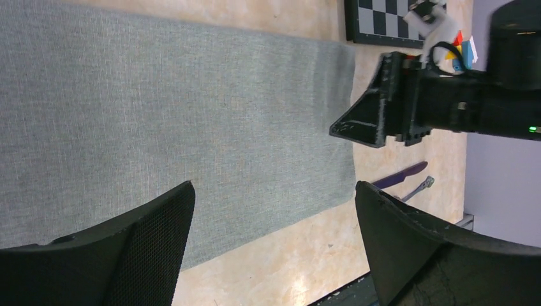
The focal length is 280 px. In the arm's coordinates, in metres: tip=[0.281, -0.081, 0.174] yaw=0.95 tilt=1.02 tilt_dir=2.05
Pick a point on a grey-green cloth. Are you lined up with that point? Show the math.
Grey-green cloth: at (151, 102)
Going straight down, the gripper lands at: (180, 170)
Gap right in the image: about -0.029 m
Gap up in the image: about 0.065 m
Image right, in the arm's axes = (cos(yaw), sin(yaw)) = (cos(0.95), sin(0.95)) = (0.582, 0.813)
Image up, in the arm's axes = (-sin(yaw), cos(yaw)) = (-0.813, 0.582)
Move = gap right * image right + gap up * image up = -0.029 * (0.582, 0.813) + 0.065 * (-0.813, 0.582) = (-0.070, 0.014) m
Goal = tip + move = (0.281, -0.081) + (-0.070, 0.014) = (0.211, -0.067) m
Length of the move = sqrt((-0.070)^2 + 0.014^2) = 0.071 m
Lined up (within 0.02 m)? 0.071 >= 0.02, so no
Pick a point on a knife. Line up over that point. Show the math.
Knife: at (397, 178)
Going straight down, the gripper lands at: (180, 170)
Gap right in the image: about 0.413 m
Gap up in the image: about -0.031 m
Image right, in the arm's axes = (cos(yaw), sin(yaw)) = (cos(0.95), sin(0.95)) = (0.582, 0.813)
Image up, in the arm's axes = (-sin(yaw), cos(yaw)) = (-0.813, 0.582)
Move = gap right * image right + gap up * image up = 0.413 * (0.582, 0.813) + (-0.031) * (-0.813, 0.582) = (0.266, 0.318) m
Goal = tip + move = (0.281, -0.081) + (0.266, 0.318) = (0.547, 0.237) m
Length of the move = sqrt(0.266^2 + 0.318^2) = 0.415 m
Already lined up (within 0.02 m)? 0.415 >= 0.02, so no
